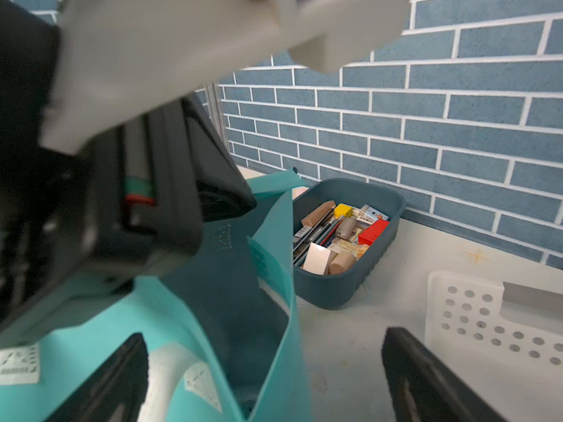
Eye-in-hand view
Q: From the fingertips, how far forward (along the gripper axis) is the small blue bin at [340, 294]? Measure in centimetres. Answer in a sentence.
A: Only counting the approach direction, the small blue bin at [340, 294] is forward of the fingertip plane by 20.3 cm.
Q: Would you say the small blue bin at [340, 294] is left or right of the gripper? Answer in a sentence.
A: Compared with the jaws, the small blue bin at [340, 294] is off to the right.
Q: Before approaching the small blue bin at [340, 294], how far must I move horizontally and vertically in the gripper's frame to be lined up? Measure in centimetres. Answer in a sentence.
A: In the gripper frame, pointing the fingers straight at the small blue bin at [340, 294] calls for a shift of 10.2 cm to the right and 19.7 cm down.
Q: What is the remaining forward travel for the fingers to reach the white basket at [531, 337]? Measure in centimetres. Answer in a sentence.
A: The along-axis distance from the fingertips to the white basket at [531, 337] works out to 11.7 cm.
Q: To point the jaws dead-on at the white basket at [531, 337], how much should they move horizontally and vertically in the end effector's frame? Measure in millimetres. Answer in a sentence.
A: To line the gripper up with the white basket at [531, 337] in its own frame, it should move 258 mm to the right and 156 mm down.
